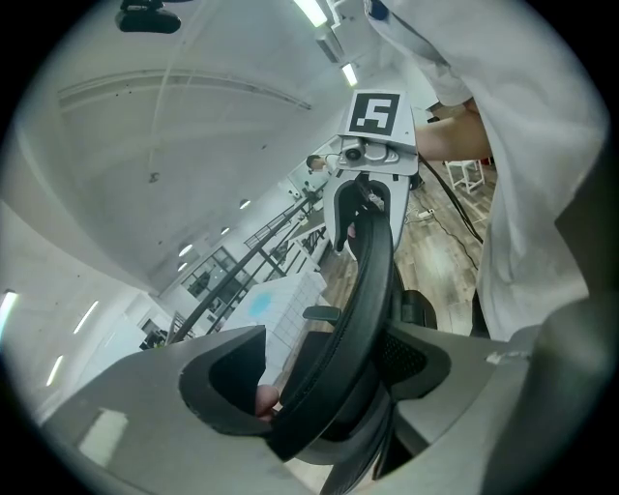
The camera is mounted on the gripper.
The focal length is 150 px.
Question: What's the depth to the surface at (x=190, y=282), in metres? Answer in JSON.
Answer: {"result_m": 5.642}

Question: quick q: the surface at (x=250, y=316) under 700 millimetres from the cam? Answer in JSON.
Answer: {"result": false}

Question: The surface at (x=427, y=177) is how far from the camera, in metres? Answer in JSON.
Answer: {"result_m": 2.593}

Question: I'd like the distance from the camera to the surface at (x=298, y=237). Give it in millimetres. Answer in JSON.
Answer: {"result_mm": 2197}

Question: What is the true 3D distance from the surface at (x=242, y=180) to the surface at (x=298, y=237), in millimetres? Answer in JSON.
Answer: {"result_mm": 3917}

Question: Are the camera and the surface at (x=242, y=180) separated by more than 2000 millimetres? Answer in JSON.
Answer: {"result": true}

